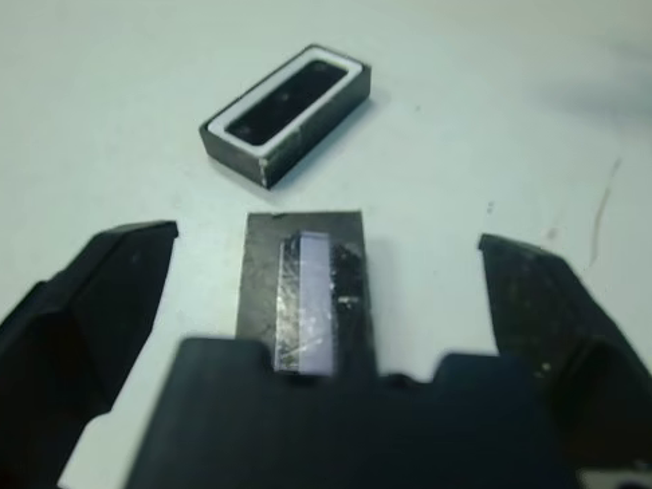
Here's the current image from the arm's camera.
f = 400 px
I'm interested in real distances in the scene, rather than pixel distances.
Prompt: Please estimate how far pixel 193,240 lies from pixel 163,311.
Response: 4.2 centimetres

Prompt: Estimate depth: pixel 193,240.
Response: 20.6 centimetres

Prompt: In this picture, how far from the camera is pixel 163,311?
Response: 18.2 centimetres

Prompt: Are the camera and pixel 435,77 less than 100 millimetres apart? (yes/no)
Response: No

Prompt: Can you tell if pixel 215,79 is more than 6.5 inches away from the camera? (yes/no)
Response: Yes

